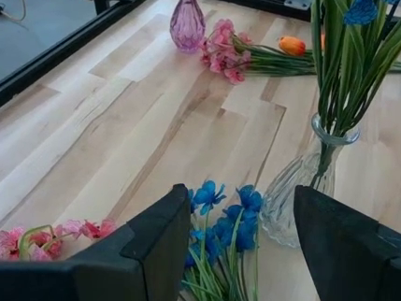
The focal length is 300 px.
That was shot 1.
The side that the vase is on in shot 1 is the right.
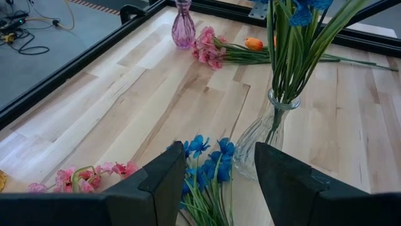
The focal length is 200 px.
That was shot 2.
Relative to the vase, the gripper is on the left.
